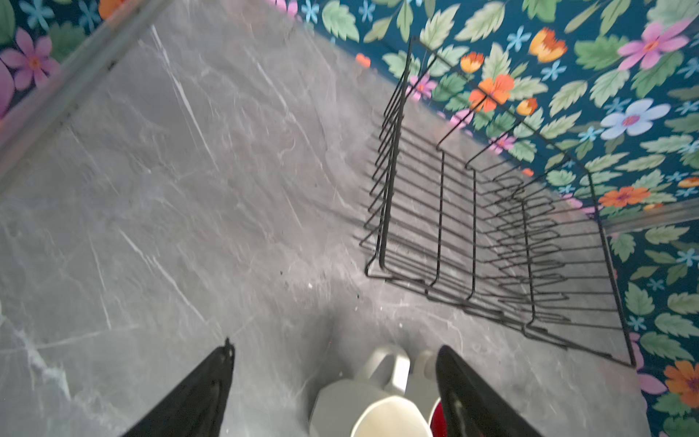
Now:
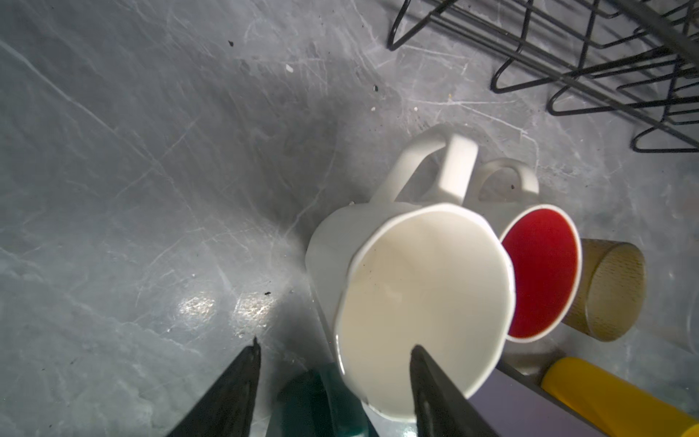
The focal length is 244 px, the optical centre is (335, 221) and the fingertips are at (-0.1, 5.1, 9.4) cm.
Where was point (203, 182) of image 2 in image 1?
[249, 358]
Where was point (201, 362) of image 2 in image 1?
out of view
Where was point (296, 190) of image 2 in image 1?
[306, 363]
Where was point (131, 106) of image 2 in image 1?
[220, 307]
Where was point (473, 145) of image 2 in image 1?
[407, 359]
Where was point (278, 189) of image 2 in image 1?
[295, 362]
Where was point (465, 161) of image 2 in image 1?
[404, 371]
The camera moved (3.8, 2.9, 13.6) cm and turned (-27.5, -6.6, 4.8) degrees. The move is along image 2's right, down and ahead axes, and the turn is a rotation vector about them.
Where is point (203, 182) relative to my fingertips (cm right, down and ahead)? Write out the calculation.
Same point in image 1: (249, 358)
Lens distortion: small
With the camera's turn undone = (249, 358) rotated by (27.5, 6.6, -4.8) degrees = (294, 231)
Parallax in x = 294 - 203 = 91 px
Pixels from centre = 294 - 335 = -41 px
Depth = (focal length * move right - pixels from centre * move ahead) / parallax = (244 * 3.8 - (-41) * 13.6) / 91 = (927.2 - (-557.6)) / 91 = 1484.8 / 91 = 16.3 cm
Right of the camera: about -8.8 cm
Down from the camera: about -2.4 cm
From the fingertips = (right, down, depth) - fingertips = (-8.8, -2.4, 16.3) - (-0.1, 5.1, 9.4) = (-8.7, -7.5, 6.9) cm
Between the fingers? no
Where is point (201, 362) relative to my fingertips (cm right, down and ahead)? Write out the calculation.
Same point in image 1: out of view, so can't triangulate
Depth by eye: about 18.1 cm
Right of the camera: about -9.9 cm
Down from the camera: about 9.8 cm
From the fingertips = (right, down, depth) - fingertips = (-9.9, 9.8, 18.1) - (-0.1, 5.1, 9.4) = (-9.8, 4.7, 8.7) cm
Between the fingers? no
